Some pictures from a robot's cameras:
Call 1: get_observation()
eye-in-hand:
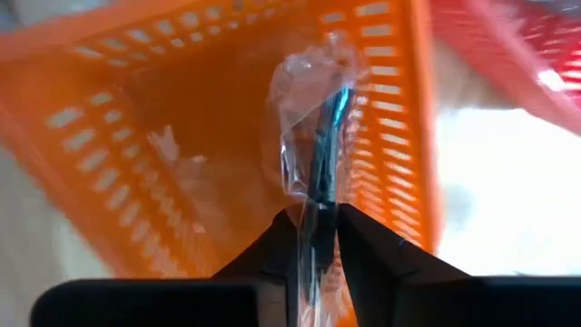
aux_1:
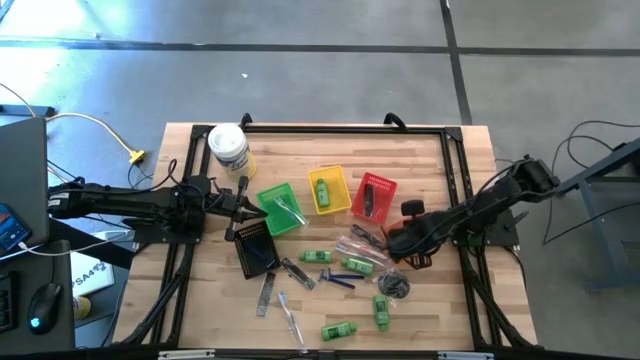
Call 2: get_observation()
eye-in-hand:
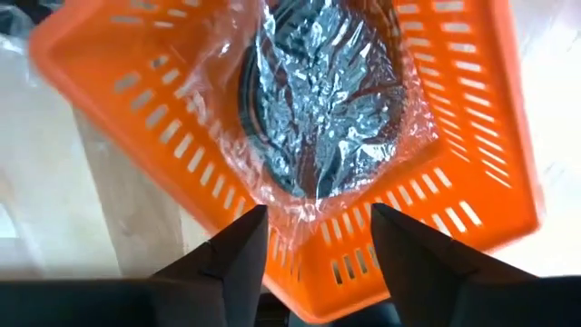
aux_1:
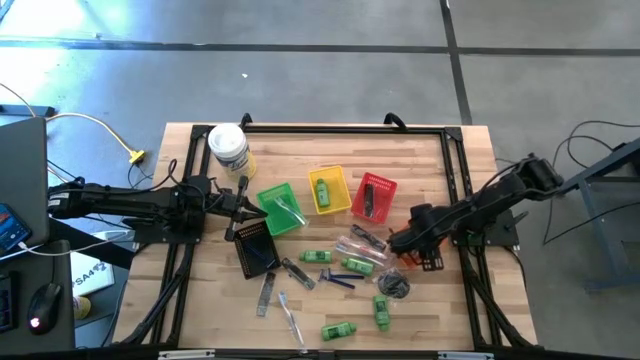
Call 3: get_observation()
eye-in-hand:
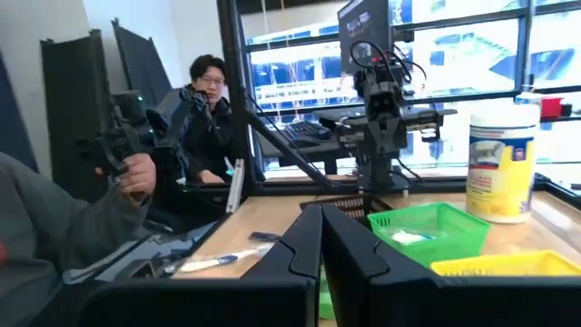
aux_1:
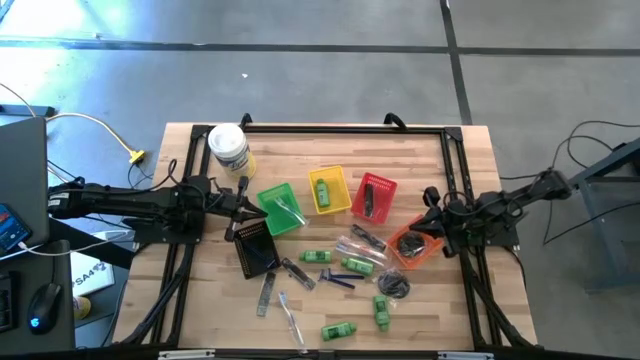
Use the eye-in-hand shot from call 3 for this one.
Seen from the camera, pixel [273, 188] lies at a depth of 0.830 m.
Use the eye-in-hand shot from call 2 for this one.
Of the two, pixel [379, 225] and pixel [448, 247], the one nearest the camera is pixel [448, 247].
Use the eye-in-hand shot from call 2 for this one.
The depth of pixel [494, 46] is 0.089 m.
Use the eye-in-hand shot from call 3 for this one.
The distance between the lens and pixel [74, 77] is 2.326 m.
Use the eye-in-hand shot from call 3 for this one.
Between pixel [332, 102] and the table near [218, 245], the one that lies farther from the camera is pixel [332, 102].
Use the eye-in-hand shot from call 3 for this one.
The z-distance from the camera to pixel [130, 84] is 2.383 m.
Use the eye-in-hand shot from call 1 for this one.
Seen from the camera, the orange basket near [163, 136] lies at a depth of 0.126 m.
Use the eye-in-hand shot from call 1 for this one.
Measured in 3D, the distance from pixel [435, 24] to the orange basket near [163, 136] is 0.140 m.
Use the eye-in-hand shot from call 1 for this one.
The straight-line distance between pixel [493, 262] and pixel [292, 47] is 0.254 m.
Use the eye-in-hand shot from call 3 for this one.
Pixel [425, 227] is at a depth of 0.537 m.
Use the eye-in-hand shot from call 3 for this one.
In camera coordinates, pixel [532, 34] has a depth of 3.059 m.
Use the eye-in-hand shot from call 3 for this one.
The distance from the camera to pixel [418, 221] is 0.537 m.
